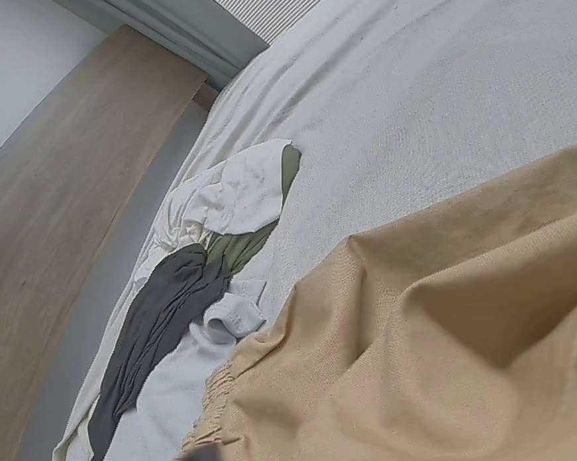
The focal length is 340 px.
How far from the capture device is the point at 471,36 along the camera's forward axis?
0.934 feet

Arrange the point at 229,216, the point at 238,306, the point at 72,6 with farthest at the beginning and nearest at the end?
the point at 72,6, the point at 229,216, the point at 238,306

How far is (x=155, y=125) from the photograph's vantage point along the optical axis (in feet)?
3.533

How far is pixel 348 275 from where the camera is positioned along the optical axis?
16.8 centimetres

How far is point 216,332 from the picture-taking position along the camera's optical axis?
31.7cm

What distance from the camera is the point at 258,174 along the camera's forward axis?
43.4cm

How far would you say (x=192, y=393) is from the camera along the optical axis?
1.002 feet

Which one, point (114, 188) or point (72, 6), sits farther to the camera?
point (72, 6)

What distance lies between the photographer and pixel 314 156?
398mm

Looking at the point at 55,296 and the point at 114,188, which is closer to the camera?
the point at 55,296

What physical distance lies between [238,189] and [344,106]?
17.0 centimetres

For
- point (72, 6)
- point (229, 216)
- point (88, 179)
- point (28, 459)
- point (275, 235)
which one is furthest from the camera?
point (72, 6)

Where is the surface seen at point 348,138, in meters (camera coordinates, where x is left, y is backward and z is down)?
(-0.063, -0.360, -0.099)

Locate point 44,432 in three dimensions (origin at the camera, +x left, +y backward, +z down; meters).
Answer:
(0.586, -0.622, 0.467)

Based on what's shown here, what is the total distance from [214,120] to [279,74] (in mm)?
343

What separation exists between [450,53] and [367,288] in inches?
10.35

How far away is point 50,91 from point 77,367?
0.808 meters

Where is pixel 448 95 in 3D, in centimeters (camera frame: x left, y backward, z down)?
(-13.5, -26.8, -11.6)

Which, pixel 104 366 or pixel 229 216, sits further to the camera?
pixel 104 366

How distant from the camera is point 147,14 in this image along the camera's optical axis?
1.065m

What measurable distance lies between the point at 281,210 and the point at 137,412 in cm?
28.9

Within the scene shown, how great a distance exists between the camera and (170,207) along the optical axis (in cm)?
53.5

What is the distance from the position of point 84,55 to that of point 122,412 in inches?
49.14
